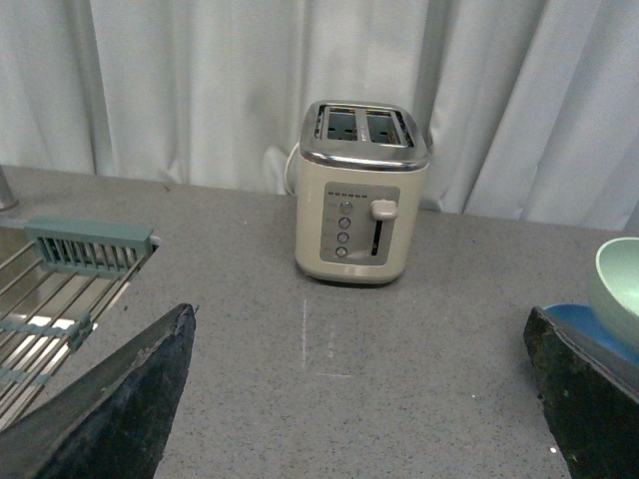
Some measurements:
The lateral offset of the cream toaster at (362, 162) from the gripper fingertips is 4 cm right.
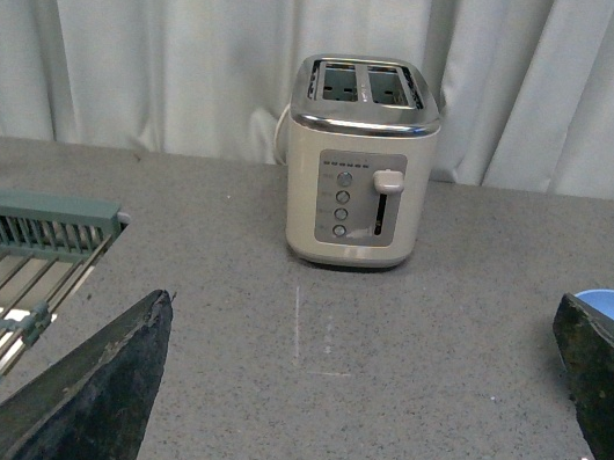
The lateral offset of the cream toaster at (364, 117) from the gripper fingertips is 4 cm right.
